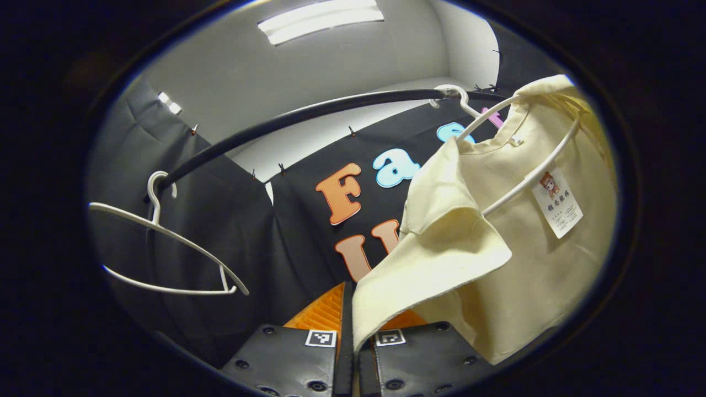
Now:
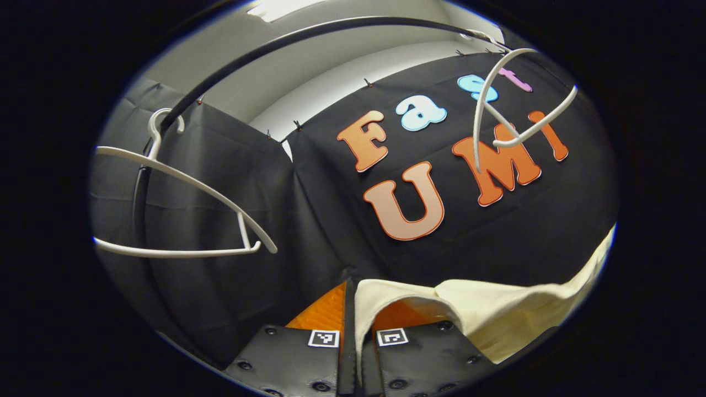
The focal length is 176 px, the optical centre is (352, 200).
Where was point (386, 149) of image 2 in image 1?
[359, 204]
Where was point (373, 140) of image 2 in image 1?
[348, 194]
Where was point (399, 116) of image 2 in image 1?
[375, 170]
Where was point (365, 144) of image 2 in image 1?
[340, 198]
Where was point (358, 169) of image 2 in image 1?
[332, 221]
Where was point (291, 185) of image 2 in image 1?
[270, 228]
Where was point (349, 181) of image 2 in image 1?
[323, 232]
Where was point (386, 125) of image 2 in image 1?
[362, 180]
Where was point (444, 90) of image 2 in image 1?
[422, 142]
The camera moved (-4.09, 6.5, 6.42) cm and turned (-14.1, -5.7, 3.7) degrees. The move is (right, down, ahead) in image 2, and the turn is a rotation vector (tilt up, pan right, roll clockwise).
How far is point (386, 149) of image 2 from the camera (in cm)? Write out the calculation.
Same point in image 1: (359, 204)
Lens distortion: too large to triangulate
Depth ≈ 72.9 cm
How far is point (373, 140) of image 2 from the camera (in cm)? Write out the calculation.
Same point in image 1: (348, 194)
Lens distortion: too large to triangulate
Depth ≈ 77.4 cm
